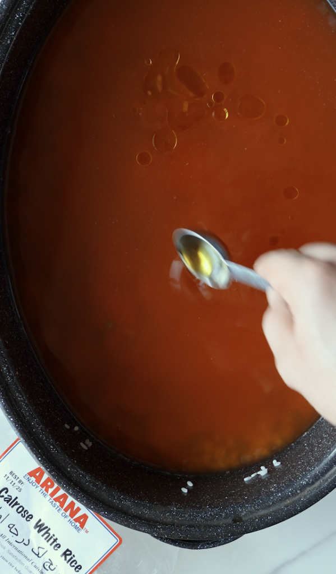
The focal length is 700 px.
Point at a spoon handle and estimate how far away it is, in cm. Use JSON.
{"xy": [246, 276], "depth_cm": 54.9}
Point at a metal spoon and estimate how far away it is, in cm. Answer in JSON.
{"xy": [213, 262], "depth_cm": 57.7}
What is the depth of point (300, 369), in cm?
48.9
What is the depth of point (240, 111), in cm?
58.8
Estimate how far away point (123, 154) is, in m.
0.59
